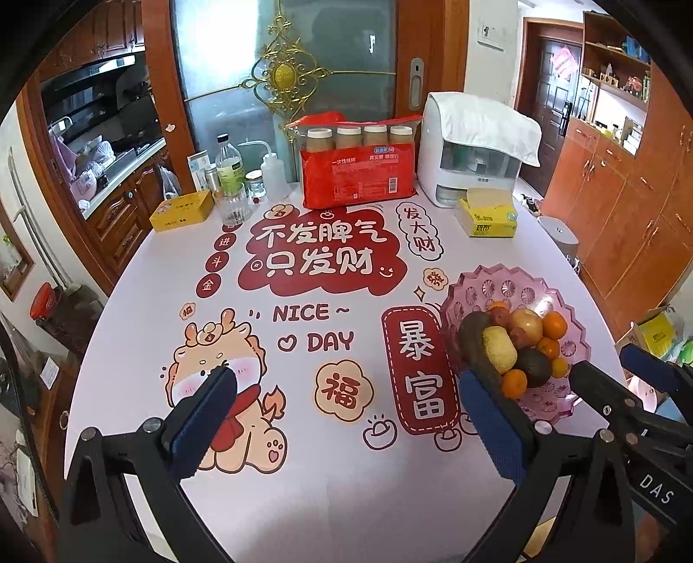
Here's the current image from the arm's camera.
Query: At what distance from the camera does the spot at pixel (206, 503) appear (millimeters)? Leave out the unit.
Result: 233
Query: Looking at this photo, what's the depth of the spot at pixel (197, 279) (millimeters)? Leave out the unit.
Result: 490
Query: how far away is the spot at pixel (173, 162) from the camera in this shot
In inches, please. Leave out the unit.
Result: 24.7
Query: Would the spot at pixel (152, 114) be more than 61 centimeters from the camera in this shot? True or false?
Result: true
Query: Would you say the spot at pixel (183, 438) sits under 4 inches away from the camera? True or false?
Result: true
